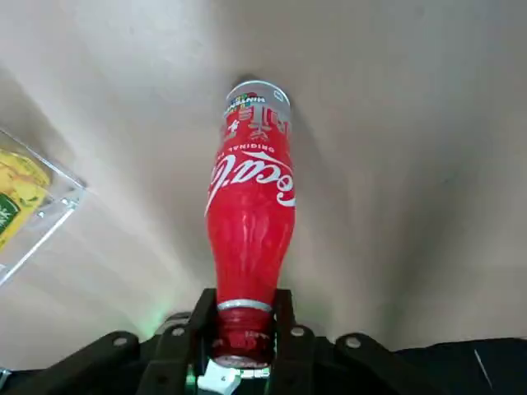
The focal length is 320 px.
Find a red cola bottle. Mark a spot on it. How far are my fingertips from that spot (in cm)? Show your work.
Where the fingertips would meet: at (248, 305), depth ≈ 15.6 cm
Red cola bottle: at (251, 197), depth ≈ 15.9 cm
Forward = object depth − fingertip depth = 15.9 − 15.6 = 0.3 cm
Right of the fingertips ≈ 0.2 cm
Down from the fingertips ≈ -5.3 cm
Total distance = √(forward² + right² + down²) = √(0.3² + 0.2² + (-5.3)²) = 5.3 cm
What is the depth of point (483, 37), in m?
0.22
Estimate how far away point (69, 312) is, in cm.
56.9
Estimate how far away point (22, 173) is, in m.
0.29
